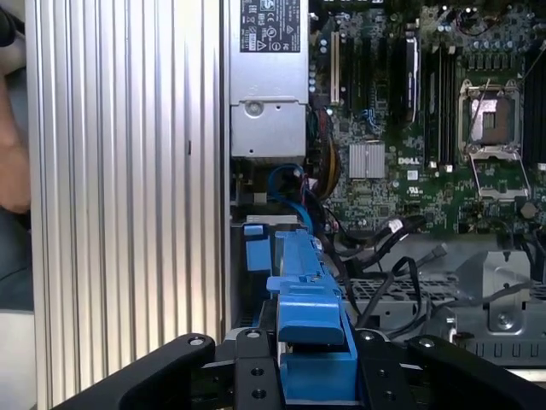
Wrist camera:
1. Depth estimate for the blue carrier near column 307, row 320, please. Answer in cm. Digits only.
10.7
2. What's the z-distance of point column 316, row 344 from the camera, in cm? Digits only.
10.6
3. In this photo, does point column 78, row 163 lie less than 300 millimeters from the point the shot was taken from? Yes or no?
No.
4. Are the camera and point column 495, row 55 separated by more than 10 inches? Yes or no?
Yes.
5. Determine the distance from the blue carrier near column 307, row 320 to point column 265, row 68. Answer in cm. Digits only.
22.9
